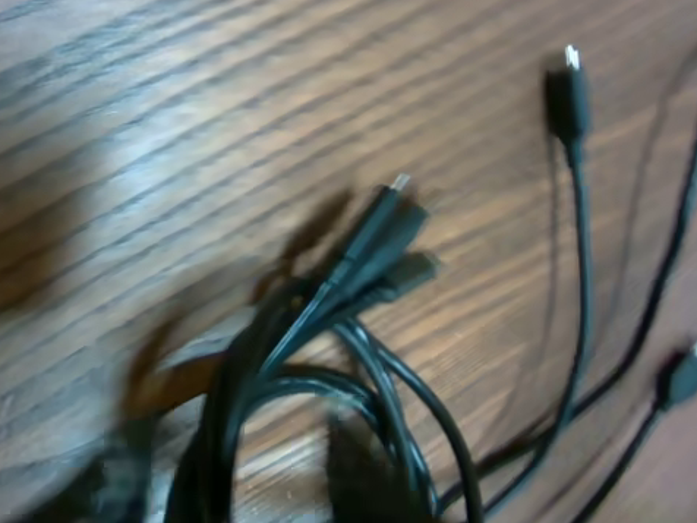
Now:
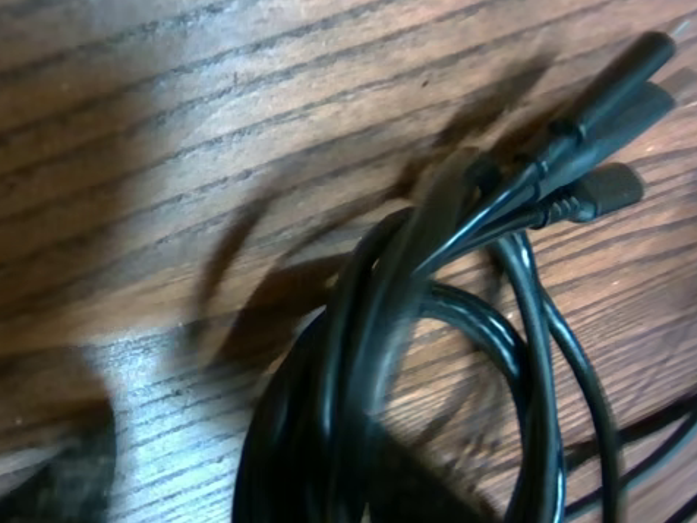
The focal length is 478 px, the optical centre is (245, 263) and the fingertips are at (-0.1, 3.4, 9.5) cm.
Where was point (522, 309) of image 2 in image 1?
[369, 373]
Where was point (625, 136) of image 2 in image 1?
[400, 243]
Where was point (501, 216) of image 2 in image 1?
[320, 316]
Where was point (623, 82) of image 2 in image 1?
[372, 220]
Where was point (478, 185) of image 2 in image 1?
[301, 296]
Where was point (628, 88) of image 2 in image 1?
[380, 220]
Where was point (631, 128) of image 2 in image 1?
[400, 237]
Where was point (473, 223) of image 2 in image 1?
[293, 330]
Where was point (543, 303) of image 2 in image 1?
[392, 363]
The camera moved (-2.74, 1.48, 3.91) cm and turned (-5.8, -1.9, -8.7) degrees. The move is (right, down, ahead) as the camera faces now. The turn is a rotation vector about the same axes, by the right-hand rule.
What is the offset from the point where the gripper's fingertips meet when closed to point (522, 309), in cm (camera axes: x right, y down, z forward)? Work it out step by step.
Match in image 1: (369, 373)
Lens distortion: small
Corrected for the turn = (369, 373) rotated by (5.8, 1.9, 8.7) degrees = (369, 342)
Shift in x = 369 − 522 = -153 px
Pixels from centre = 369 − 245 = 124 px
Depth = (focal length × move right − pixels from centre × move ahead) ÷ shift = (478 × (-2.74) − 124 × 3.91) ÷ (-153) = (-1309.72 − 484.84) ÷ (-153) = -1794.56 ÷ (-153) = 11.7 cm
Right of the camera = (x − centre x) × depth ÷ focal length = (522 − 245) × 11.7 ÷ 478 = 6.8 cm
Down from the camera = (y − centre y) × depth ÷ focal length = (309 − 263) × 11.7 ÷ 478 = 1.1 cm
Offset = (right, down, depth) − fingertips = (6.8, 1.1, 11.7) − (-0.1, 3.4, 9.5) = (6.9, -2.3, 2.2) cm
Is that point where the fingertips would close? no
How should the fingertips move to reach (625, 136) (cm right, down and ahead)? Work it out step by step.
Match in image 1: (400, 243)
Lens distortion: small
Corrected for the turn = (400, 243) rotated by (5.8, 1.9, 8.7) degrees = (424, 219)
Shift in x = 424 − 625 = -201 px
Pixels from centre = 424 − 245 = 179 px
Depth = (focal length × move right − pixels from centre × move ahead) ÷ shift = (478 × (-2.74) − 179 × 3.91) ÷ (-201) = (-1309.72 − 699.89) ÷ (-201) = -2009.61 ÷ (-201) = 10.0 cm
Right of the camera ≈ 8.1 cm
Down from the camera ≈ -2.7 cm
Offset = (right, down, depth) − fingertips = (8.1, -2.7, 10.0) − (-0.1, 3.4, 9.5) = (8.2, -6.1, 0.5) cm
Is that point where the fingertips would close? no
